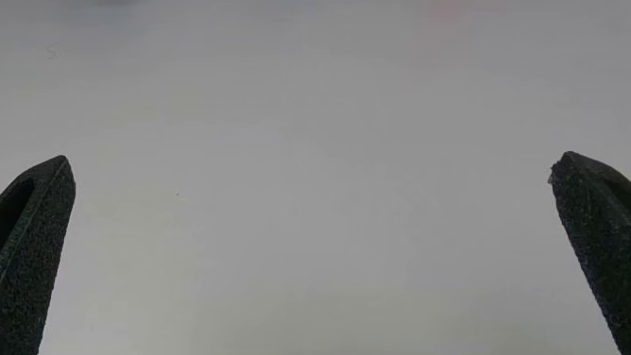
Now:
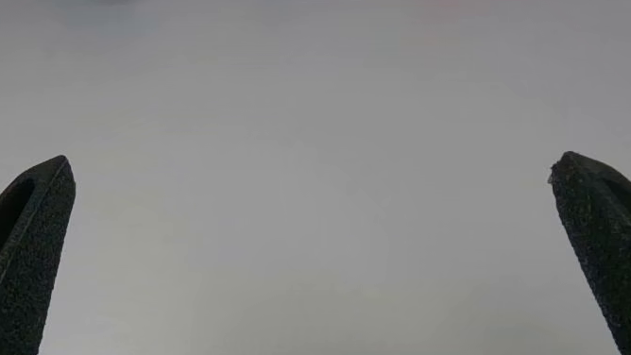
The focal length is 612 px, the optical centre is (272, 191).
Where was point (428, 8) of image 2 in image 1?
[427, 9]
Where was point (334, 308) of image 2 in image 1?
[334, 306]
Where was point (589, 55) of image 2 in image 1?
[587, 55]
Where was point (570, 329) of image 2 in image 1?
[567, 327]
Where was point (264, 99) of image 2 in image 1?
[264, 100]
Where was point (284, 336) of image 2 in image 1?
[284, 334]
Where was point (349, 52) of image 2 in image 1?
[349, 53]
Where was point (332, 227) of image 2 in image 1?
[332, 226]
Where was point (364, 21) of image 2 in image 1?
[363, 22]
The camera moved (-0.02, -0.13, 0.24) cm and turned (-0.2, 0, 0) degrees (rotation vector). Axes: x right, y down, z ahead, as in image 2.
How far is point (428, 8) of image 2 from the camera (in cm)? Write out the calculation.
Same point in image 1: (427, 9)
Lens distortion: small
With the camera's turn undone = (427, 9) rotated by (0.2, 0, 0) degrees = (427, 7)
Disparity in x = 427 - 428 = -1 px, too small to triangulate
Estimated depth: about 46.5 cm
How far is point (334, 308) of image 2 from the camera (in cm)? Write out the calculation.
Same point in image 1: (334, 306)
Lens distortion: small
With the camera's turn undone = (334, 306) rotated by (0.2, 0, 0) degrees = (334, 304)
Disparity in y = 304 - 308 = -4 px, too small to triangulate
Estimated depth: about 25.7 cm
